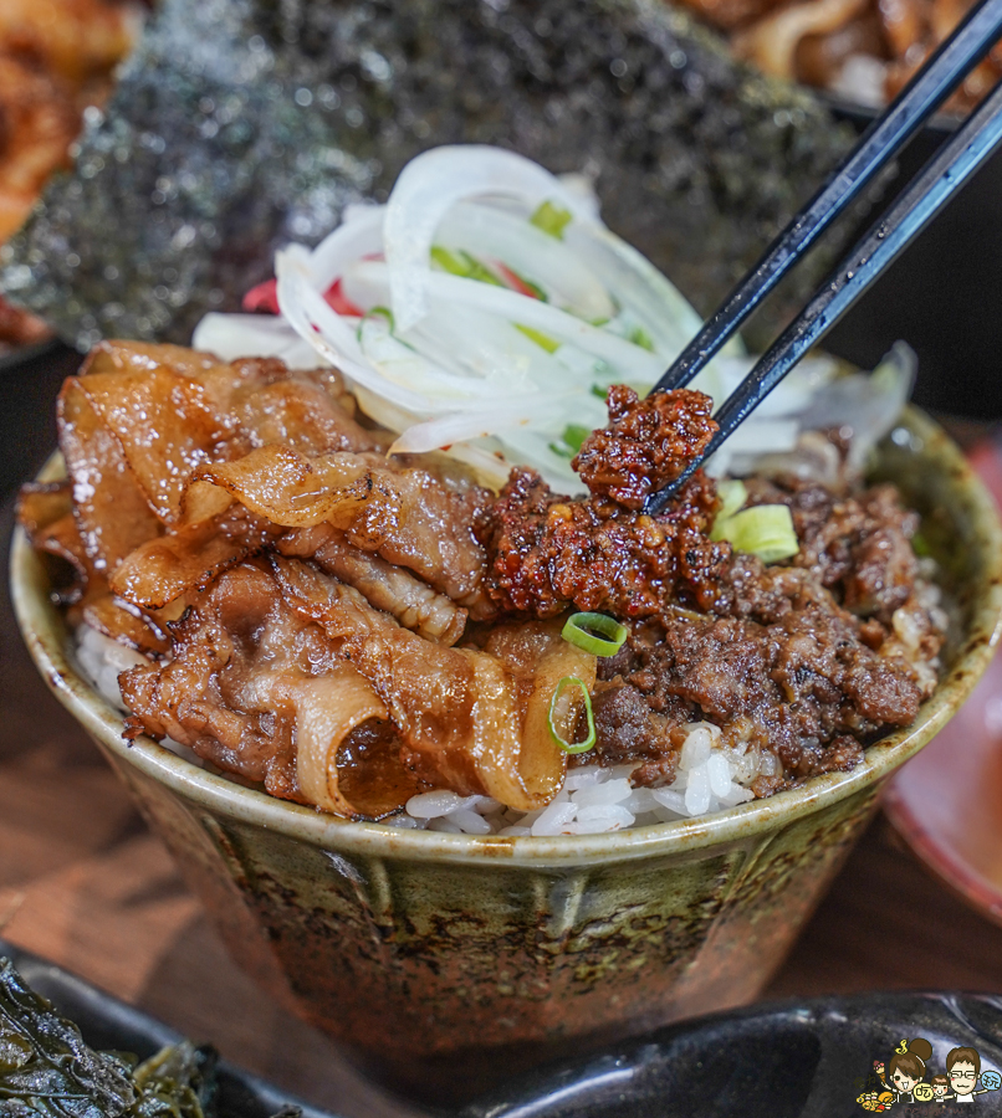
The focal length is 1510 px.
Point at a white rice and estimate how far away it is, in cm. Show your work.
Position in the image: (586, 784)
Endpoints: (82, 672), (934, 685)
Apparent span = √((934 − 82)² + (685 − 672)²) = 852 px
True span ≈ 11.2 cm
Depth = focal length × true span ÷ apparent span = 1510 × 11.2 ÷ 852 = 19.8 cm
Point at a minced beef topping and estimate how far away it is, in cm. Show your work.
Position in the image: (720, 601)
Endpoints: (500, 497), (921, 698)
Apparent span = √((921 − 500)² + (698 − 497)²) = 467 px
True span ≈ 6.4 cm
Depth = focal length × true span ÷ apparent span = 1510 × 6.4 ÷ 467 = 20.7 cm
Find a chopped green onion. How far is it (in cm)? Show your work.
Position in the image: (760, 532)
Endpoints: (714, 526), (796, 537)
Apparent span = √((796 − 714)² + (537 − 526)²) = 83 px
True span ≈ 1.2 cm
Depth = focal length × true span ÷ apparent span = 1510 × 1.2 ÷ 83 = 21.8 cm
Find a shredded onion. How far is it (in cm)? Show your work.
Position in the image: (509, 324)
Endpoints: (210, 314), (896, 414)
Apparent span = √((896 − 210)² + (414 − 314)²) = 693 px
True span ≈ 11.0 cm
Depth = focal length × true span ÷ apparent span = 1510 × 11.0 ÷ 693 = 24.0 cm
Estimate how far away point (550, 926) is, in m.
0.20
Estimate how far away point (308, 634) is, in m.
0.20
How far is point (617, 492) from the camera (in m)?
0.21
